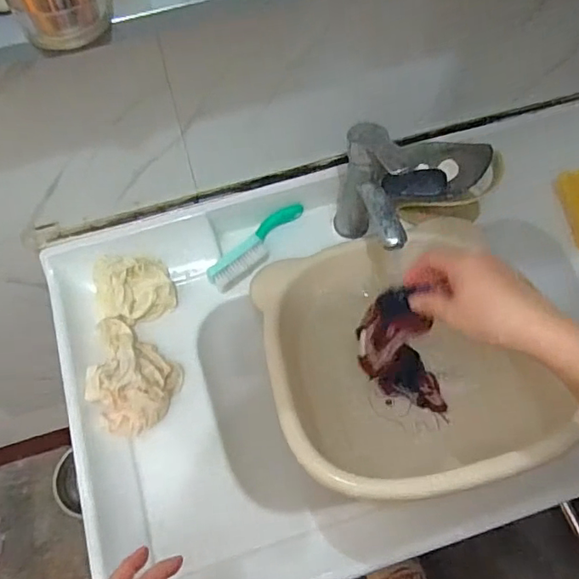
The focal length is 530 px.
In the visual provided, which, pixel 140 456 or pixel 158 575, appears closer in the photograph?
pixel 158 575

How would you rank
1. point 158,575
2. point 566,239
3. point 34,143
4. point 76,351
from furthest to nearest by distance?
1. point 566,239
2. point 76,351
3. point 34,143
4. point 158,575

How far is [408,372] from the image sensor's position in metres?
0.656

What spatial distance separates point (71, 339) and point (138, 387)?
0.118 m

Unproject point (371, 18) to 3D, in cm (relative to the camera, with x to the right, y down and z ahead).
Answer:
(8.2, -27.4, 54.1)

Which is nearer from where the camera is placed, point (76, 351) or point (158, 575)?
point (158, 575)

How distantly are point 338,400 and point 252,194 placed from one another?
0.292 metres

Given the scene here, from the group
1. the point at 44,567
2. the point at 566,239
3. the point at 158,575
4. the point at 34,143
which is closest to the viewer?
the point at 158,575

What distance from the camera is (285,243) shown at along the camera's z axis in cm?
73.0

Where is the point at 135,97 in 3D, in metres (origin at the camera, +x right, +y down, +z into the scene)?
(-0.156, -0.194, 0.532)

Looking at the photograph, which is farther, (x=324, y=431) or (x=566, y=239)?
(x=566, y=239)

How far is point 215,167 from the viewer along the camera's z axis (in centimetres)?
65.2

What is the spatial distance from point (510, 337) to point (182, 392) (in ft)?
1.247

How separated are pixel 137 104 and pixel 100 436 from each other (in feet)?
1.175

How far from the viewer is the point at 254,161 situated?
67.1cm

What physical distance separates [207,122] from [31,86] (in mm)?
184

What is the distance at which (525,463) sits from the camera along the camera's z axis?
47.4cm

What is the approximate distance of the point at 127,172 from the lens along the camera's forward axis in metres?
0.621

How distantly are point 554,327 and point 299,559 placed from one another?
1.111 feet

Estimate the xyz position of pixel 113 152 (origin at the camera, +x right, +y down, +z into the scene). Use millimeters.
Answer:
(-199, -154, 592)

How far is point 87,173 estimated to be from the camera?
60.6 centimetres

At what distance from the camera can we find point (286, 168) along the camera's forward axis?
693 mm

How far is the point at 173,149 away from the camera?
0.608 m
